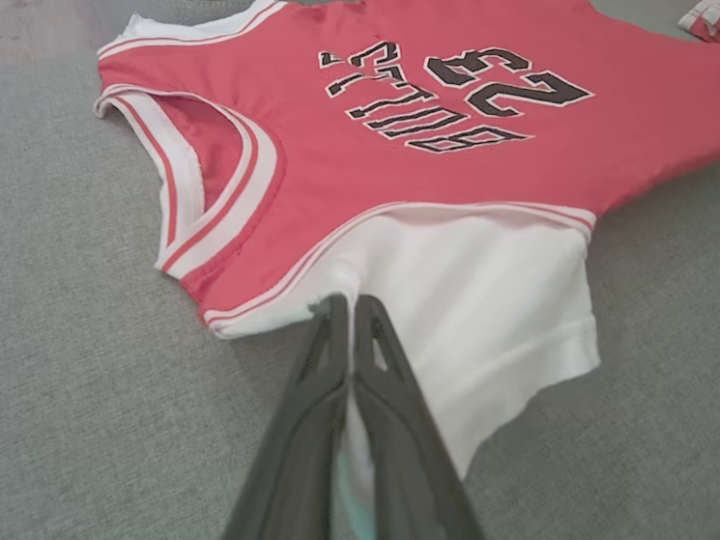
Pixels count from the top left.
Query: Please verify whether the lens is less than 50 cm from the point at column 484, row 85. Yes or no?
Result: Yes.
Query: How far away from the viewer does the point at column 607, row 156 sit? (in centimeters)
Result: Approx. 25.7 cm.
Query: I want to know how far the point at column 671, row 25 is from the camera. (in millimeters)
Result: Approx. 442 mm.
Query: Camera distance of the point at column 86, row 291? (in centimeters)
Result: Approx. 20.4 cm.
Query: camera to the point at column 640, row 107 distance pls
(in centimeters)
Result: Approx. 29.4 cm.
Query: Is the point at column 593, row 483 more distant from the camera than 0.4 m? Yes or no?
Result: No.
